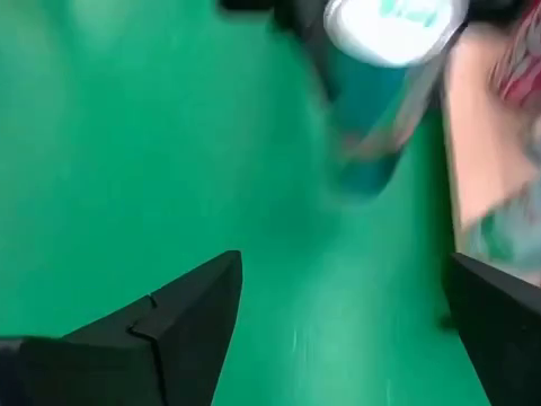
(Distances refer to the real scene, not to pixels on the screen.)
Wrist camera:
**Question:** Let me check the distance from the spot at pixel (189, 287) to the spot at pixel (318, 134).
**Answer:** About 31.3 centimetres, straight-line.

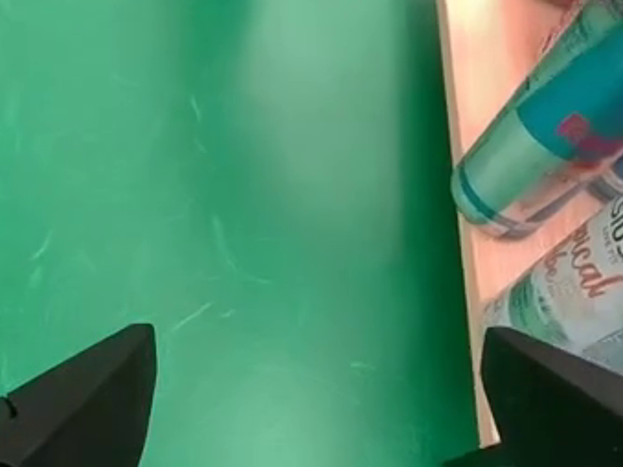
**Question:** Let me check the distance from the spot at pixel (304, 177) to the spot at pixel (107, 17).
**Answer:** About 17.4 centimetres, straight-line.

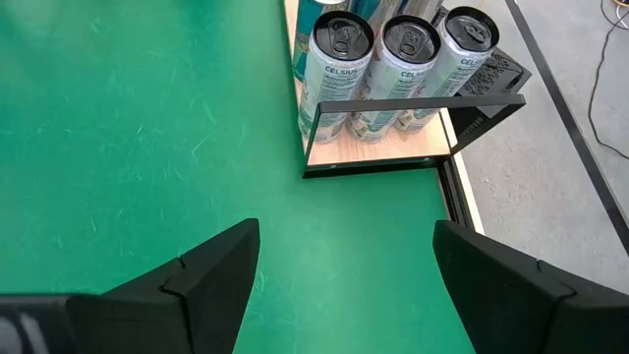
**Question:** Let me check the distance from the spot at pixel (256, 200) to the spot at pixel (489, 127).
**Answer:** About 29.4 centimetres, straight-line.

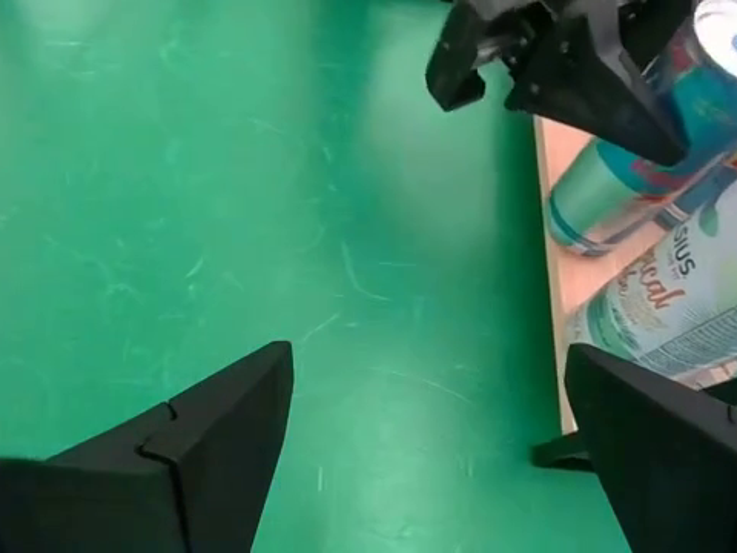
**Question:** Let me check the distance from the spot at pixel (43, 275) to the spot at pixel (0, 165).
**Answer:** About 9.0 centimetres, straight-line.

